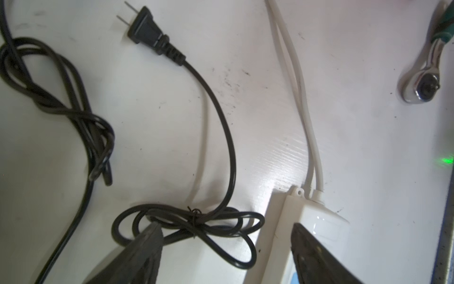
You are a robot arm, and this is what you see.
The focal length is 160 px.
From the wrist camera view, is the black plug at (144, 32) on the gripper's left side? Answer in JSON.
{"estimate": true}
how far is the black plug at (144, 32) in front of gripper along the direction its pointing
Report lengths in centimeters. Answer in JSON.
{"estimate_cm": 9.6}
